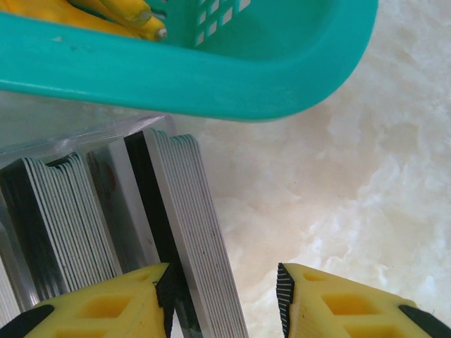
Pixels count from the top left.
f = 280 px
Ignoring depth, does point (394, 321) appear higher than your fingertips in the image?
no
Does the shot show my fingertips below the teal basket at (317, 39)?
yes
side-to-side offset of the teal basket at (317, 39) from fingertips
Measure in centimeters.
right by 2.1
